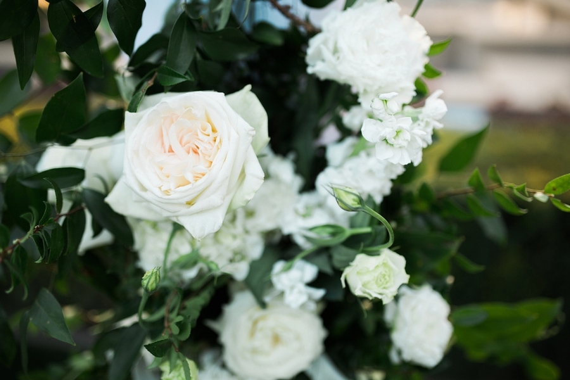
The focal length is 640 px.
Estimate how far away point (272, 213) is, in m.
0.525
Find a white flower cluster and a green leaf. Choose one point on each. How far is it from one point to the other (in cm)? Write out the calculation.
White flower cluster: pixel (403, 128), depth ≈ 40.6 cm
Green leaf: pixel (26, 50), depth ≈ 42.4 cm
Gap across the image ≈ 25.2 cm
Depth gap = 42.4 − 40.6 = 1.8 cm
Total distance = √(gap across the image² + depth gap²) = √(25.2² + 1.8²) = 25.3 cm
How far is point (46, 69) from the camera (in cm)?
61.2
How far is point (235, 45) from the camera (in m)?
0.492
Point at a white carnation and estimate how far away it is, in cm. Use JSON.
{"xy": [419, 326], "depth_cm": 53.8}
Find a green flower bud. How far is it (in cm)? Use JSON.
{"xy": [348, 199], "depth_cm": 43.9}
